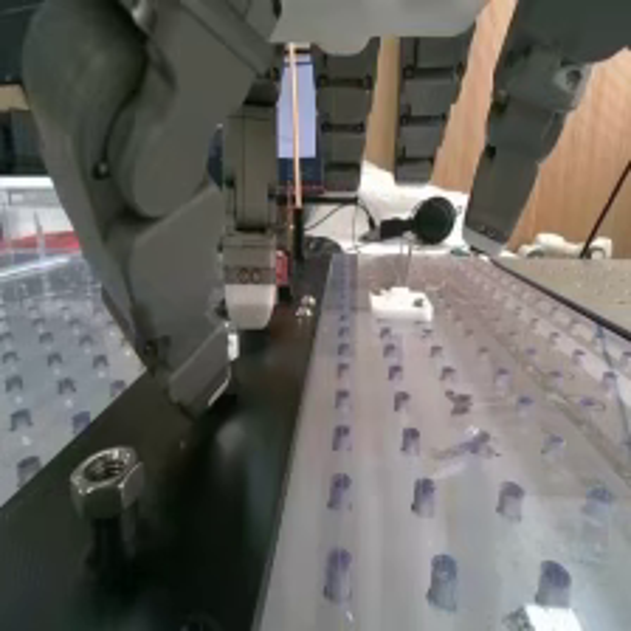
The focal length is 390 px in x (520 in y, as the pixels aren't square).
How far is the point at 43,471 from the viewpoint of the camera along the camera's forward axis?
0.357ft

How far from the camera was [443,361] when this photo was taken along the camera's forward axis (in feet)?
0.632

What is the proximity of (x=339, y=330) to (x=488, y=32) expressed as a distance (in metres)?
2.641

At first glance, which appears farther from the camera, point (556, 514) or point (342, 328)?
point (342, 328)

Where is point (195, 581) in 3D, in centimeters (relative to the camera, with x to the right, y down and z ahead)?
(-2.6, 4.2, 8.0)

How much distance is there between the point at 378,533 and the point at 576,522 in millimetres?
53

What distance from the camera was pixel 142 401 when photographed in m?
0.144

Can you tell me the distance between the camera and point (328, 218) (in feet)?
3.997

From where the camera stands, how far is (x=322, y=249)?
32.42 inches

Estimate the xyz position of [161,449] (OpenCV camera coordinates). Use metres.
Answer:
(-0.049, 0.032, 0.119)

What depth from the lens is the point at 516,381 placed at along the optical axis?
174mm

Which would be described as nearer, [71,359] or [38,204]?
[71,359]

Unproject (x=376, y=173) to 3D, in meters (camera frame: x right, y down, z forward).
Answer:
(0.168, -0.317, 1.150)

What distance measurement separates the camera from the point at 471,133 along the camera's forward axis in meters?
2.430

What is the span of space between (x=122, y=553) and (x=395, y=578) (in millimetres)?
60

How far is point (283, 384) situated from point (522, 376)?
0.112m

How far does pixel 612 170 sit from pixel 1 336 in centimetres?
325.3

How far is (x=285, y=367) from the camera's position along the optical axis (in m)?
0.171

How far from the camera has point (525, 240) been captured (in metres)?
2.578

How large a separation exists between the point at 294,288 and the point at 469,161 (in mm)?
2490

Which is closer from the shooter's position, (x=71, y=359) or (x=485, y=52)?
(x=71, y=359)

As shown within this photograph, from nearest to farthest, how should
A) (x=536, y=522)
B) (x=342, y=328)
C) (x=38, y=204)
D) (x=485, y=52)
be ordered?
(x=536, y=522) < (x=342, y=328) < (x=38, y=204) < (x=485, y=52)

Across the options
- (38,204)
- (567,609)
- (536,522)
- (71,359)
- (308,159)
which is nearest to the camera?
(567,609)
